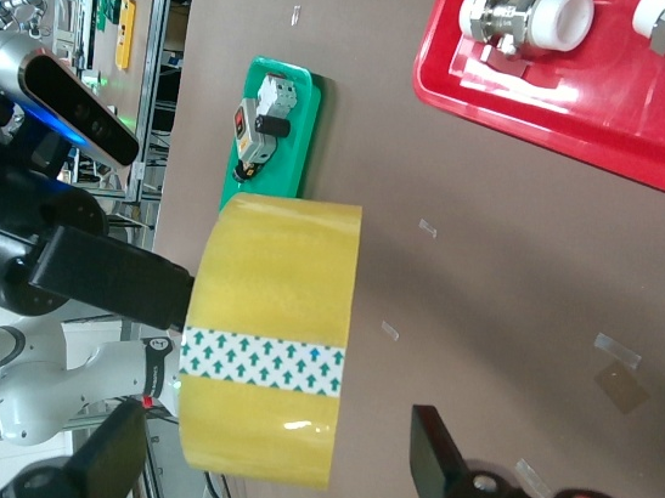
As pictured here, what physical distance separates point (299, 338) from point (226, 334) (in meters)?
0.024

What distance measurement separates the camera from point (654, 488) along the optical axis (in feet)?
1.033

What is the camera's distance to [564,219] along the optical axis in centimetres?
37.4

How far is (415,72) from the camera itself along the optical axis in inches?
18.98

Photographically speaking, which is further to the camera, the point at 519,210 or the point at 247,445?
the point at 519,210

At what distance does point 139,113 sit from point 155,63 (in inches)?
8.74

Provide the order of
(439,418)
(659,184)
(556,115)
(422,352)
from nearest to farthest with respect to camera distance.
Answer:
(439,418) < (659,184) < (556,115) < (422,352)

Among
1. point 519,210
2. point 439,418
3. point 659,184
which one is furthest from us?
point 519,210

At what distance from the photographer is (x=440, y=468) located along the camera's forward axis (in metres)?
0.115

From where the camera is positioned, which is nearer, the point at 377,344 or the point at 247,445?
the point at 247,445

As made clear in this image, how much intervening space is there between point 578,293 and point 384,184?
26.1 cm

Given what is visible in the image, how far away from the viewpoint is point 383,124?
568mm

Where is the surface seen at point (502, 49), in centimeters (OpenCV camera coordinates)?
(13.9, -16.4, 38.8)

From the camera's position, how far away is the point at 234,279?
158mm

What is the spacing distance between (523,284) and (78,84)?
35.7cm

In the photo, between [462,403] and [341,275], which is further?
[462,403]

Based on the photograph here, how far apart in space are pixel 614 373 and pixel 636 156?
0.152m

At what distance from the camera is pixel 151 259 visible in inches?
9.29

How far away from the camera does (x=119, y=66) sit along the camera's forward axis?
2402 millimetres

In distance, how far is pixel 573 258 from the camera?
367 millimetres

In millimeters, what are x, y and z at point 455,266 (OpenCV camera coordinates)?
(120, 17, 466)

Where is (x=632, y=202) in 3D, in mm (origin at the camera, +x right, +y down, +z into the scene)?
(209, -33, 333)

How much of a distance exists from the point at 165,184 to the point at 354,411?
114.2 centimetres
